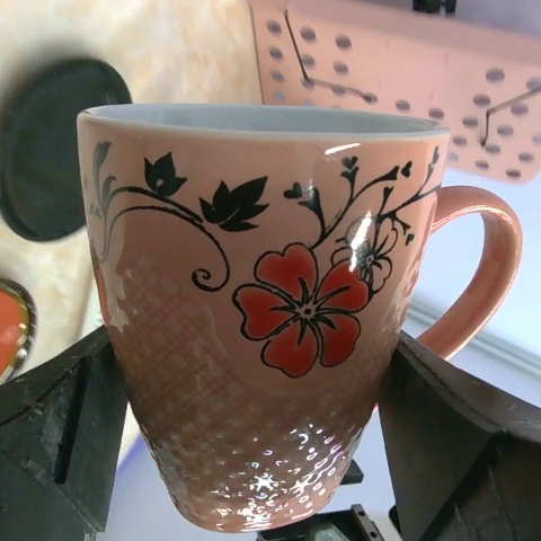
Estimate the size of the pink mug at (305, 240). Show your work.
True size ≈ 10.3 cm
Opposite edges: (289, 106), (336, 487)
Size in the image = √((336 − 289)² + (487 − 106)²) = 384 px
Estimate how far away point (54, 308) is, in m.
0.482
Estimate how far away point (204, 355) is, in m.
0.091
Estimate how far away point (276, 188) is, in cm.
7.5
